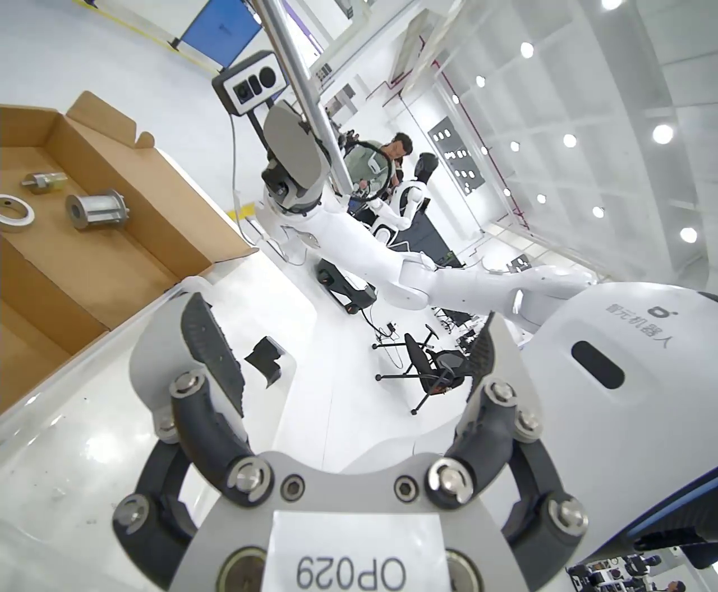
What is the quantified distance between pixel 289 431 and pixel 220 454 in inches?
58.89

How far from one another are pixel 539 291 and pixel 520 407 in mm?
468

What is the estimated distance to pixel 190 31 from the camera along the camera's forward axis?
10.836ft

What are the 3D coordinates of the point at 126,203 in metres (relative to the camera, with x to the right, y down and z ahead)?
(-0.349, -0.156, 0.403)

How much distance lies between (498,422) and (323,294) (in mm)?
2666

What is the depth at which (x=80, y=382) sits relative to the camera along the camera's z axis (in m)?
0.25

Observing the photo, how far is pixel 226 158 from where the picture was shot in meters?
2.69

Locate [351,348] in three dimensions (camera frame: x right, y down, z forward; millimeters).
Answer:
(27, 428, 2495)

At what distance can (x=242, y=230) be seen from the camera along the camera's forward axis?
6.993ft

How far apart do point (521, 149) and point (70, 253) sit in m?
6.50

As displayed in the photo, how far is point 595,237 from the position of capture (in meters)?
4.61

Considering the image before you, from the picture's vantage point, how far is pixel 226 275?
55.9cm

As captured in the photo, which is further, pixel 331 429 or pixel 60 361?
pixel 331 429

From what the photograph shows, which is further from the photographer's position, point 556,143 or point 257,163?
point 556,143

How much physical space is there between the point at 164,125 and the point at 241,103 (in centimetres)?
255.3

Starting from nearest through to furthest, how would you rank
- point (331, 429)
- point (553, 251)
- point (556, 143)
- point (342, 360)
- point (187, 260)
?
point (187, 260), point (331, 429), point (342, 360), point (556, 143), point (553, 251)

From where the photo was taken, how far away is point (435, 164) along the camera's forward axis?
235.1 centimetres

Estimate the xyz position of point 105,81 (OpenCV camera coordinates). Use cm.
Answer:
(-172.9, -157.6, 171.2)

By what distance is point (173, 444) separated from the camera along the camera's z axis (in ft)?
0.25

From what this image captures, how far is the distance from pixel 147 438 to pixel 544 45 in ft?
17.08

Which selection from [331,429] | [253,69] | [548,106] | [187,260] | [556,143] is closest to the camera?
[253,69]

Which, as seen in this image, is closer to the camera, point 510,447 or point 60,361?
point 510,447

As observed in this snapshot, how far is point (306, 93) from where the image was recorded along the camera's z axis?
0.15 metres
